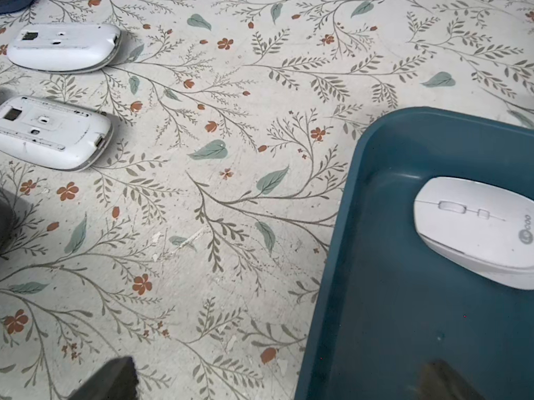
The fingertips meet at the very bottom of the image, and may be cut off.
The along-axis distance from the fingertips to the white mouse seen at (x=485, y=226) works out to 5.2 in.
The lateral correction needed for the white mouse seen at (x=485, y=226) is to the right.
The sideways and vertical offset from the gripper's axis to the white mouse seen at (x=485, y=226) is 5.3 in right and 1.6 in down.
